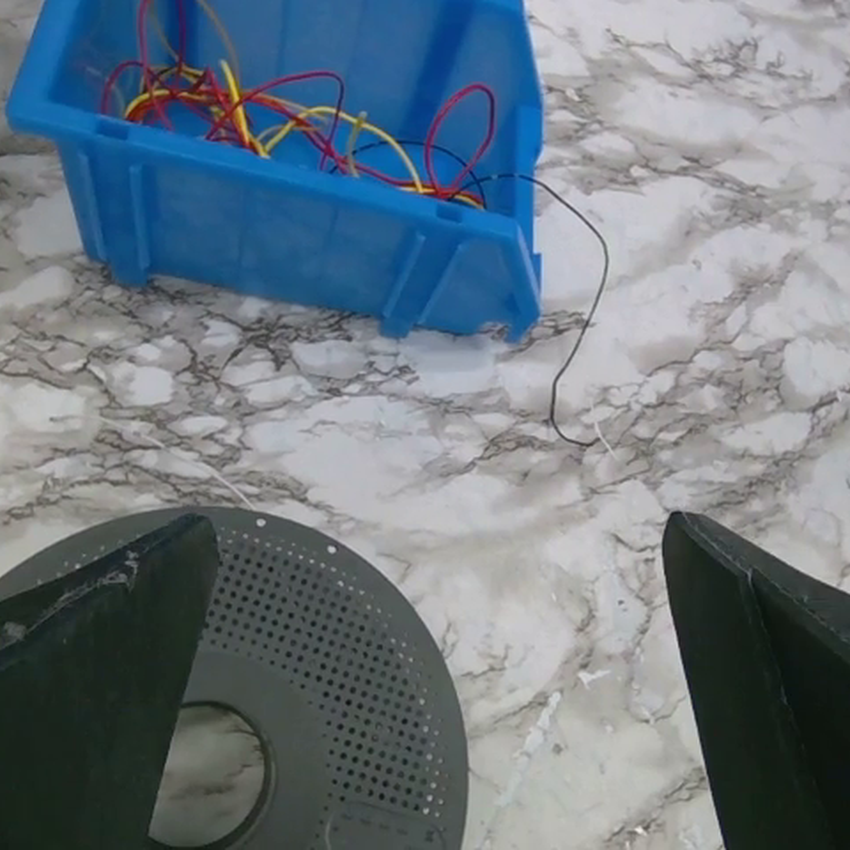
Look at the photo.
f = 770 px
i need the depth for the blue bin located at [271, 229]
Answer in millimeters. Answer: 346
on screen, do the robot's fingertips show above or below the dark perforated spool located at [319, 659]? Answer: above
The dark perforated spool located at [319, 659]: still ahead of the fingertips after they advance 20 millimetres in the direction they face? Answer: yes
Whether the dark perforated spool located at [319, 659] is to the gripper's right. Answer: no
